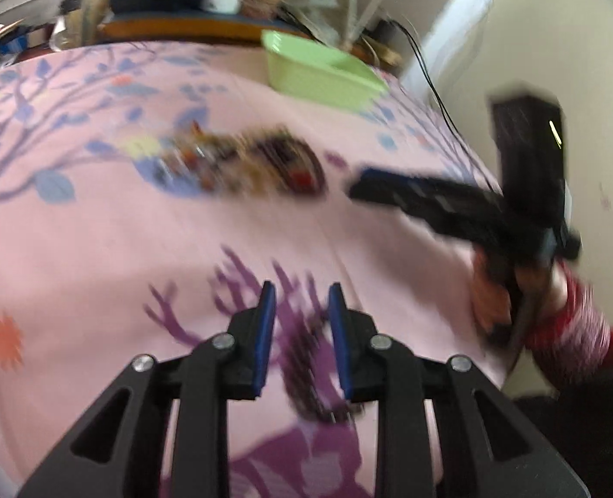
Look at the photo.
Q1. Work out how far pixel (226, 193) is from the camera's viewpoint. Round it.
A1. Looks like 0.17 m.

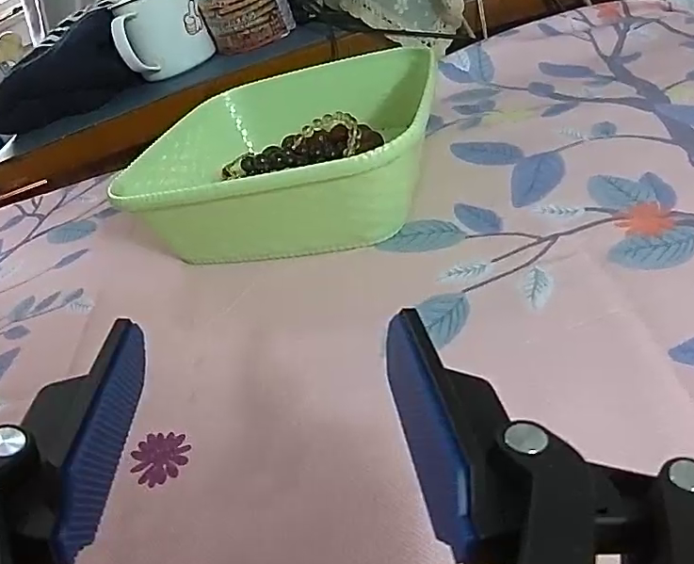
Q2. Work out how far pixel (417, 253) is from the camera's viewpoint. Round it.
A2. Looks like 0.26 m.

